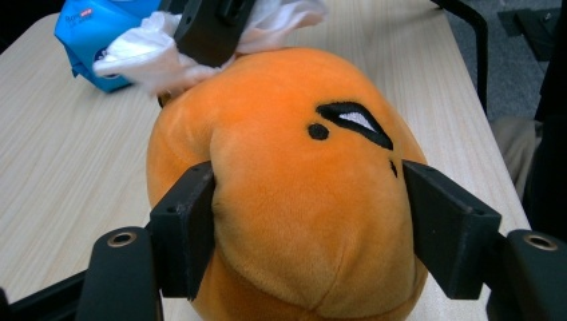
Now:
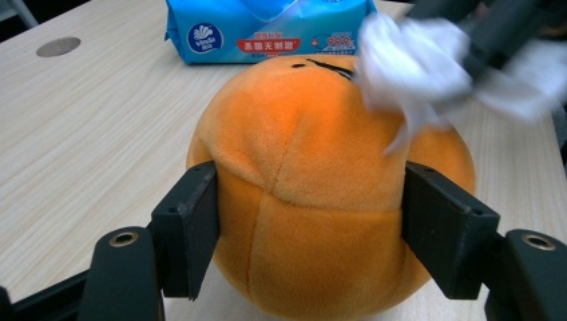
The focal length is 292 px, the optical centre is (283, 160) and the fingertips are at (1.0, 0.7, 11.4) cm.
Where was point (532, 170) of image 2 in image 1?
[442, 80]
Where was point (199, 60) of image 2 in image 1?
[118, 85]
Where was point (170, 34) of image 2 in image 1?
[77, 69]
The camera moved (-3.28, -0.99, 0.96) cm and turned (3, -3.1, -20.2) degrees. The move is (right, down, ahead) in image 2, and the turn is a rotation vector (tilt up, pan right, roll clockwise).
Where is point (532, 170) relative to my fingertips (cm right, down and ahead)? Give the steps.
Match in image 1: (442, 80)
Lens distortion: small
Without the rotation = (442, 80) rotated by (-3, 3.1, 20.2) degrees = (477, 157)
Shift in x = 477 - 532 = -55 px
Pixels from centre = 477 - 283 = 194 px
Depth = (focal length · move right - pixels from centre · move ahead) / shift = (292 · (-3.28) - 194 · 0.96) / (-55) = (-957.76 - 186.24) / (-55) = -1144 / (-55) = 20.8 cm
Right of the camera ≈ 18.0 cm
Down from the camera ≈ 0.7 cm
Offset = (right, down, depth) - fingertips = (18.0, 0.7, 20.8) - (1.0, 0.7, 11.4) = (17.0, 0.0, 9.4) cm
If I closed now, would that point be between the fingertips? no
